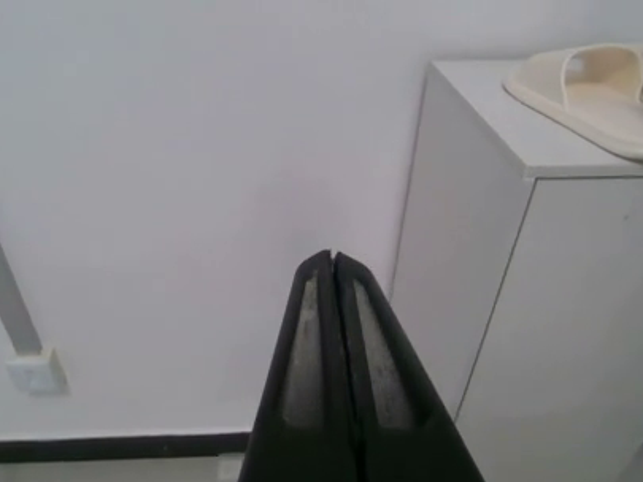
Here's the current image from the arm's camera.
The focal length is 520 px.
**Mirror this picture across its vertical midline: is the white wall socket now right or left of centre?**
Right.

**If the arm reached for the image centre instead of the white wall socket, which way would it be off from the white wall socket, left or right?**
Right.

